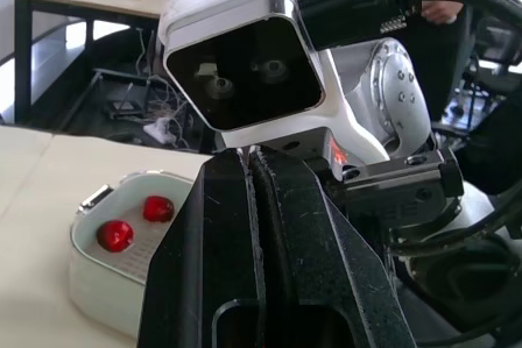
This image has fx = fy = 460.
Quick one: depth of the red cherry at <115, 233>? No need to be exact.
Depth: 40 cm.
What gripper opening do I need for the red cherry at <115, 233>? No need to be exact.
Something like 3 cm.
